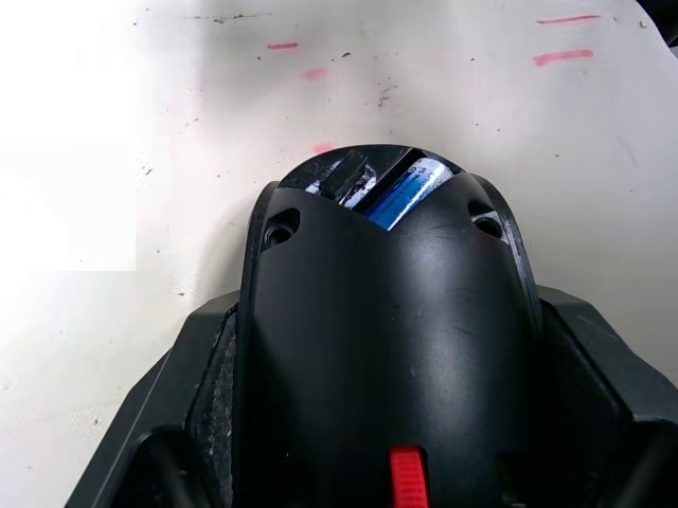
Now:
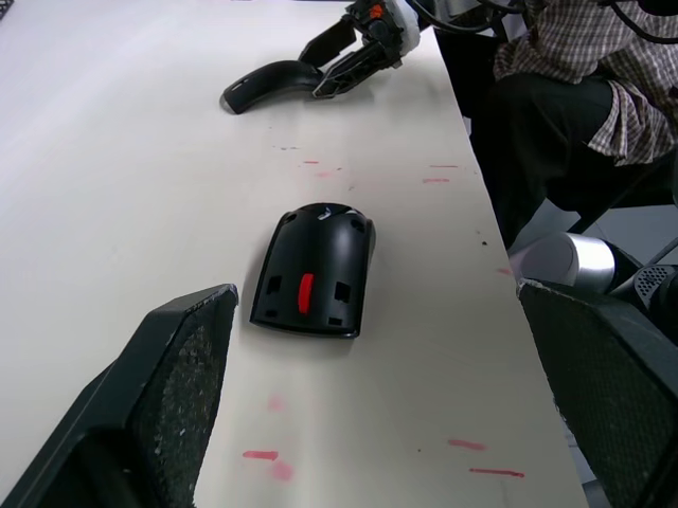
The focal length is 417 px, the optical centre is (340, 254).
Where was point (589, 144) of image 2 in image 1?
out of view
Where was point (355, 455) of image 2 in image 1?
out of view
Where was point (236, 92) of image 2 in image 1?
out of view
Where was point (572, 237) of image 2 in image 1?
out of view
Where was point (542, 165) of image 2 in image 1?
out of view
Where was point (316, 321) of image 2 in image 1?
out of view
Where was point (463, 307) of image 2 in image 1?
out of view
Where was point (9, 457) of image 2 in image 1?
out of view
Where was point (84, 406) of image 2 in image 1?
on the gripper
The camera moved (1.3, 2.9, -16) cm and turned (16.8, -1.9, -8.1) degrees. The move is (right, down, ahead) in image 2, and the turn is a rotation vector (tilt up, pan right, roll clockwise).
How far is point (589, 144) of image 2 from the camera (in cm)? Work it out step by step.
Same point in image 1: out of view, so can't triangulate
Depth ~ 80.0 cm
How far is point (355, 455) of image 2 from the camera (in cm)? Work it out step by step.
Same point in image 1: out of view, so can't triangulate
Depth ~ 17.7 cm
